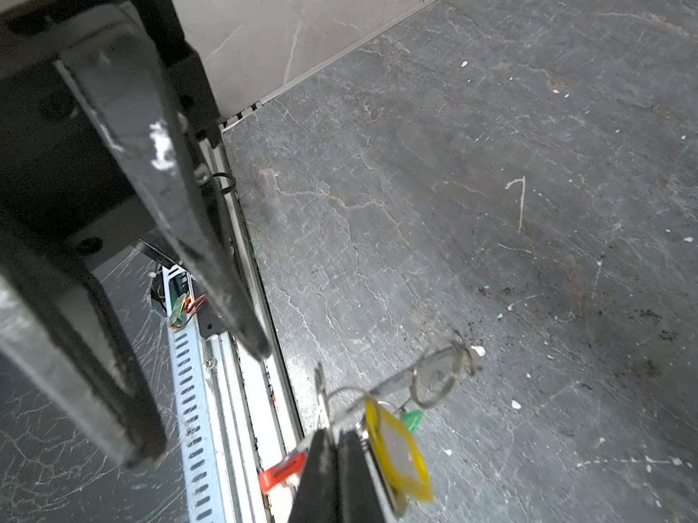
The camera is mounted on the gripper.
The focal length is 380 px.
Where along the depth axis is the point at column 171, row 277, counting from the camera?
52.0 cm
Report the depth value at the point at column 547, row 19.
51.7 cm
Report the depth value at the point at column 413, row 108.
52.2 cm
